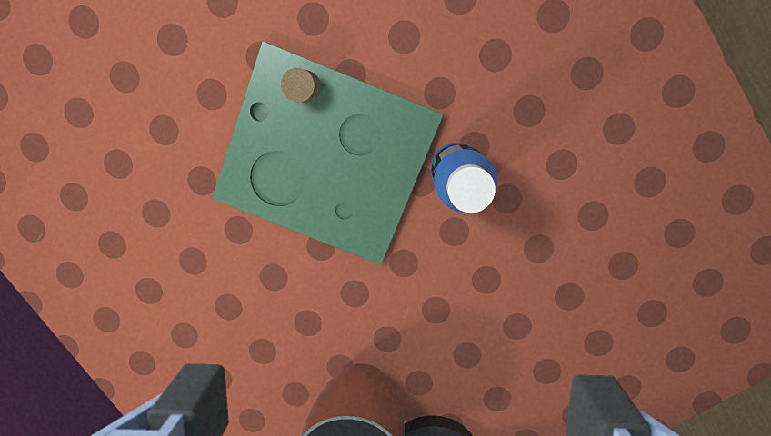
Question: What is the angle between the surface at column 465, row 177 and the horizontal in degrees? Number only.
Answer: 0

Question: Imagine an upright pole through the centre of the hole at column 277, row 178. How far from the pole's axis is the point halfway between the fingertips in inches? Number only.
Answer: 4

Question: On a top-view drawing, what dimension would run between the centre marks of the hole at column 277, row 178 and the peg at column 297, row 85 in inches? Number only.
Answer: 3

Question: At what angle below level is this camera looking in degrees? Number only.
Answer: 77

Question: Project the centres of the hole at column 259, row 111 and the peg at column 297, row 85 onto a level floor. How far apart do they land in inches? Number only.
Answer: 2

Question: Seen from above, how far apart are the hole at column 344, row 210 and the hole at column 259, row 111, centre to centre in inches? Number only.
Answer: 4

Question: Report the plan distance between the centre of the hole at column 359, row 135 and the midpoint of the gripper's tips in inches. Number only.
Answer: 2

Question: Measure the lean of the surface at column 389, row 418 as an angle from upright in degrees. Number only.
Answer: 1

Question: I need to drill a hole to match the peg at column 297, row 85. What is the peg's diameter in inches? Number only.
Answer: 1

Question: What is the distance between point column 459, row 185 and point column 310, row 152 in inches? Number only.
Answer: 6

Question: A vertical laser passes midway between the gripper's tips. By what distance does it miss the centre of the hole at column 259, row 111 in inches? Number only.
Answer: 5

